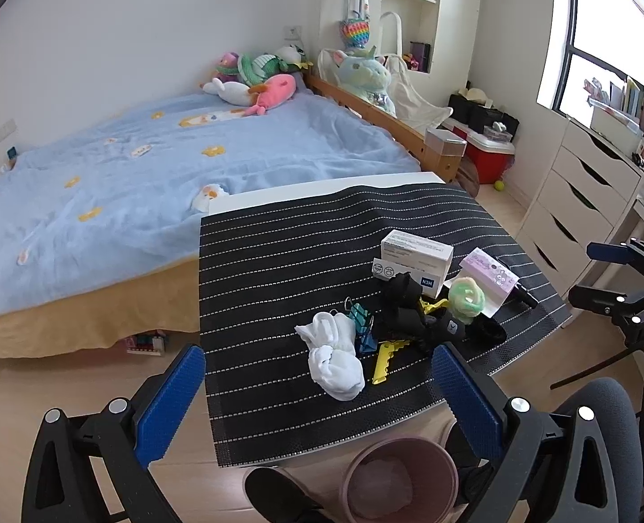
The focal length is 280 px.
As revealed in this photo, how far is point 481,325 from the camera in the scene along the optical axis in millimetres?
220

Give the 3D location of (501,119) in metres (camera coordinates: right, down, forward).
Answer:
(1.055, -0.846, 1.207)

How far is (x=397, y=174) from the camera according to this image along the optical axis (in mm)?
442

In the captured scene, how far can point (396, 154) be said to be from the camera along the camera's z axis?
0.542 meters

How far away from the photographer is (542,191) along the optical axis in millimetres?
754

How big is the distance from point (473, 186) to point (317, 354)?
1.423 meters

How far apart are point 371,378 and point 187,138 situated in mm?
879

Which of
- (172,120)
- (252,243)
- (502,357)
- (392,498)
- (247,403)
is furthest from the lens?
(172,120)

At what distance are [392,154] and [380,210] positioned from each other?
0.261m

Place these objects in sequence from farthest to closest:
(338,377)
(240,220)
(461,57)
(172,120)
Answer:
1. (461,57)
2. (172,120)
3. (240,220)
4. (338,377)

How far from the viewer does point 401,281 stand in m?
0.203

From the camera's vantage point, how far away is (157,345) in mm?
670

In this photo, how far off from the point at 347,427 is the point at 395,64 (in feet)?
5.055

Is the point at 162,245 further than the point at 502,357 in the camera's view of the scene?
Yes

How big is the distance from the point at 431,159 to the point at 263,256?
39.1 centimetres

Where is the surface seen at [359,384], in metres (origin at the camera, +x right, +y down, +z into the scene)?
(0.025, 0.082, 0.170)

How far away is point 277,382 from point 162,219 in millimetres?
398

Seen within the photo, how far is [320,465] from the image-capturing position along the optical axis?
50.8cm

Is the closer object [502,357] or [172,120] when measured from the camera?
[502,357]

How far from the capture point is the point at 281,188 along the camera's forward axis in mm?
397

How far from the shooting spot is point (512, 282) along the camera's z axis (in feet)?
0.797

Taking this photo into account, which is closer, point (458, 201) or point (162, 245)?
point (458, 201)

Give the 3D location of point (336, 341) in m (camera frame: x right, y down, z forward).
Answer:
(0.010, 0.058, 0.192)
